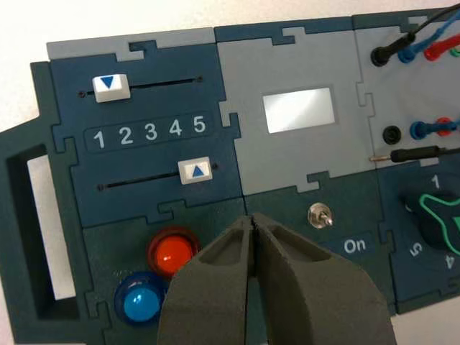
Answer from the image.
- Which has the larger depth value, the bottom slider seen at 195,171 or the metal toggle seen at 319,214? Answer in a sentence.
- Seen from the camera, of the bottom slider seen at 195,171 and the metal toggle seen at 319,214 the further one is the metal toggle.
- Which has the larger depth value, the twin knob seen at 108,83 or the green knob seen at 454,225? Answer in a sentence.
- Seen from the camera, of the twin knob seen at 108,83 and the green knob seen at 454,225 the further one is the green knob.
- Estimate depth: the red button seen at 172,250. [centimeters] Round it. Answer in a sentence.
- The camera sees the red button seen at 172,250 at a depth of 18 cm.
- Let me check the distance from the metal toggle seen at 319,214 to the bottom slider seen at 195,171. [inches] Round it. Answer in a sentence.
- The distance separating the metal toggle seen at 319,214 and the bottom slider seen at 195,171 is roughly 4 in.
